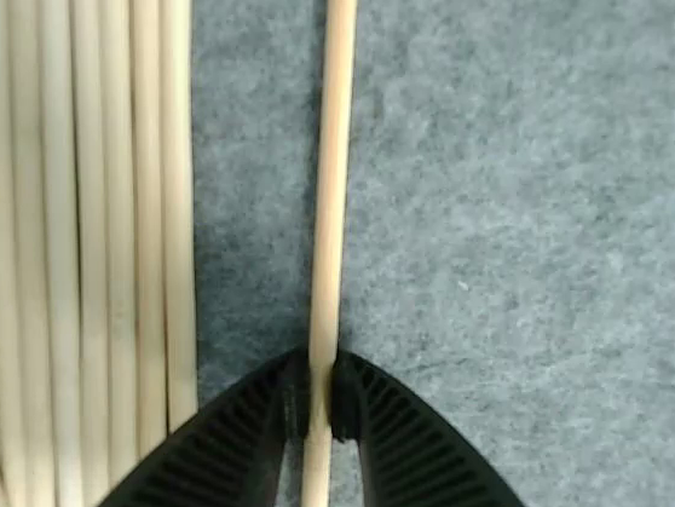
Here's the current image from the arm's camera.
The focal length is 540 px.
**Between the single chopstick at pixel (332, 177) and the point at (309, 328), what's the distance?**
approximately 4.2 cm

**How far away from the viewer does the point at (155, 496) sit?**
approximately 8.4 cm

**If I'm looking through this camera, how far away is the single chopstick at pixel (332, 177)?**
approximately 13.5 cm

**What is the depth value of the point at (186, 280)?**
approximately 14.5 cm

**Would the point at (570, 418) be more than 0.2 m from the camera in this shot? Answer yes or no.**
no

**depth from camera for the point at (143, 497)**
approximately 8.3 cm

